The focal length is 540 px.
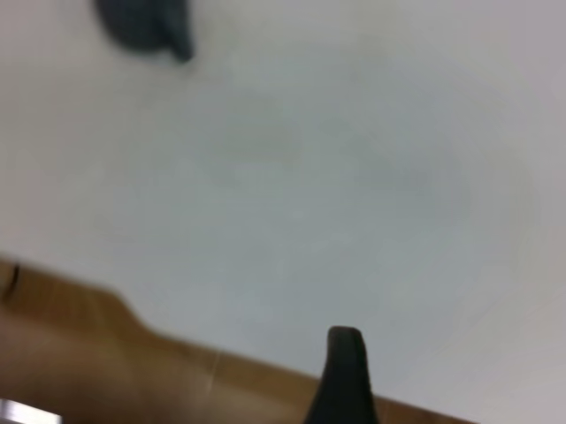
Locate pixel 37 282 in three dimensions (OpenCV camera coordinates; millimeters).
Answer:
(-219, 60, 495)

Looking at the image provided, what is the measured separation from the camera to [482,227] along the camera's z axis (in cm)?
55.2

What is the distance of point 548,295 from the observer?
21.06 inches

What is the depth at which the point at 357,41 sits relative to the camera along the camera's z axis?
608 millimetres

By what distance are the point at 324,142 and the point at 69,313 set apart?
29.8cm

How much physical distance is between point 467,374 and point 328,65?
13.71 inches

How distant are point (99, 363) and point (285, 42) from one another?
382 mm

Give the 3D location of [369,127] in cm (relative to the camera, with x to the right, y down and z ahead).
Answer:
(9.7, -9.5, 57.6)

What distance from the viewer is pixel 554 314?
1.737 ft

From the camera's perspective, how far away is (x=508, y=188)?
22.37 inches

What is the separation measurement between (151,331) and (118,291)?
0.162 feet

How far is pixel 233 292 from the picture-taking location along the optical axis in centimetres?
50.8

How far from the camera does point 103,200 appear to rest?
52.6 centimetres

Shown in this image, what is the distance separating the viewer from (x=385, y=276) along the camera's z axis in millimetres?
526

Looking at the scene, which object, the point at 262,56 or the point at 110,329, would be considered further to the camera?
the point at 262,56

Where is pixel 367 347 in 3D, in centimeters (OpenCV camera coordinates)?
(8.3, 12.2, 50.2)

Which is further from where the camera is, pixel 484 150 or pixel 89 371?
pixel 484 150

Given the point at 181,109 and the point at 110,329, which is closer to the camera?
the point at 110,329

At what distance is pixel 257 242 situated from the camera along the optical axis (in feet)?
1.725

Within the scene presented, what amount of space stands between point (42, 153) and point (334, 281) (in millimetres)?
314

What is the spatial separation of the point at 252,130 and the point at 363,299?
0.207 m
